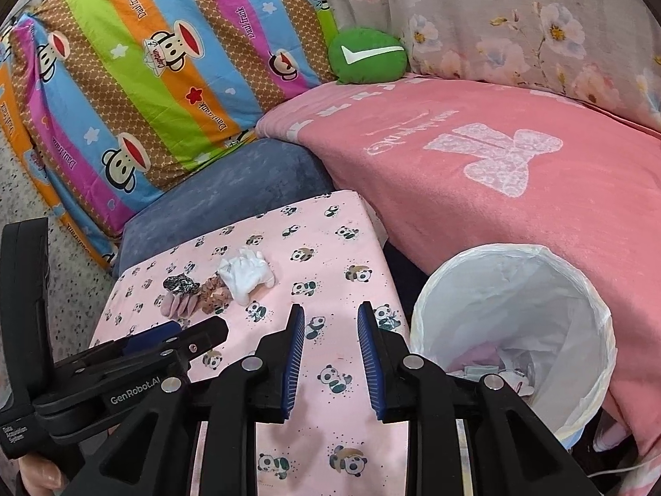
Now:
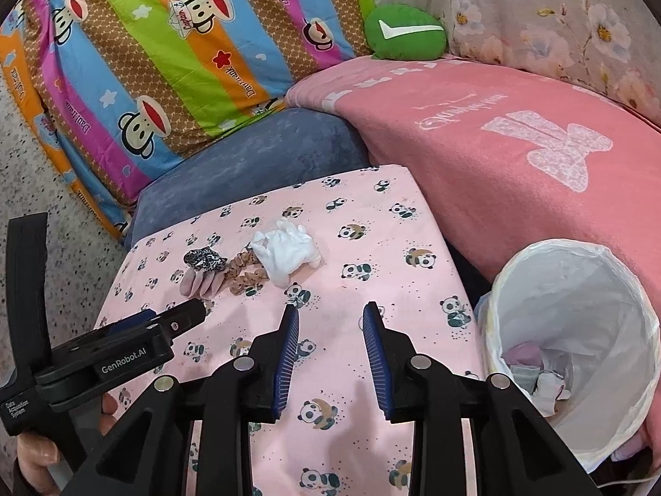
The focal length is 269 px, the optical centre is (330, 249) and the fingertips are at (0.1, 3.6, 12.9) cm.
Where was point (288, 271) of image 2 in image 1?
[246, 291]
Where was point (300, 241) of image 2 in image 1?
[257, 265]
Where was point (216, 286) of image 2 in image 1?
[191, 307]
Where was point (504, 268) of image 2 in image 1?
[431, 277]
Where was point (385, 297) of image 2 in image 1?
[326, 309]
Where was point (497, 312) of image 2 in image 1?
[421, 316]
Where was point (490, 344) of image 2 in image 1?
[412, 344]
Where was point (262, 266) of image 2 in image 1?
[228, 288]
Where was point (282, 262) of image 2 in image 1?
[241, 284]
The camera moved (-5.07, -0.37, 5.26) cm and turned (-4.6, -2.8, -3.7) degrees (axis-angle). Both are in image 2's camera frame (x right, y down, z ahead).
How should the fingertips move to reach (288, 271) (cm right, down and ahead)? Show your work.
Same point in image 1: (246, 291)
Lens distortion: too large to triangulate
Depth ≈ 29.9 cm
Right of the camera = (x - centre x) * depth / focal length = (288 - 330) * 29.9 / 269 = -4.7 cm
Down from the camera = (y - centre y) * depth / focal length = (271 - 249) * 29.9 / 269 = 2.4 cm
Offset = (right, down, depth) - fingertips = (-4.7, 2.4, 29.9) - (0.1, 3.6, 12.9) = (-4.8, -1.2, 17.0) cm
Between the fingers? no
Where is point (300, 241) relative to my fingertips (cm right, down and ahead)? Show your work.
Same point in image 1: (257, 265)
Lens distortion: too large to triangulate
Depth ≈ 32.4 cm
Right of the camera = (x - centre x) * depth / focal length = (300 - 330) * 32.4 / 269 = -3.6 cm
Down from the camera = (y - centre y) * depth / focal length = (241 - 249) * 32.4 / 269 = -1.0 cm
Offset = (right, down, depth) - fingertips = (-3.6, -1.0, 32.4) - (0.1, 3.6, 12.9) = (-3.7, -4.6, 19.5) cm
Between the fingers? no
